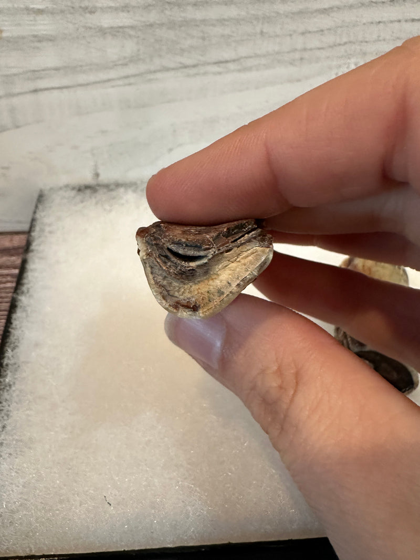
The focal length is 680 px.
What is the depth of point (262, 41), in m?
0.183
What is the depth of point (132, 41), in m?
0.179
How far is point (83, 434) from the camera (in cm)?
17.1
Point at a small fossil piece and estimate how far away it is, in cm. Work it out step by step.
Pixel: (201, 263)
Endpoints: (144, 271), (272, 253)
Size in pixels = sqrt((272 - 144)^2 + (271 - 253)^2) = 129 px
True size: about 2.4 cm
Distance from the camera = focal length * true size / size in pixels = 680 * 2.4 / 129 = 12.7 cm
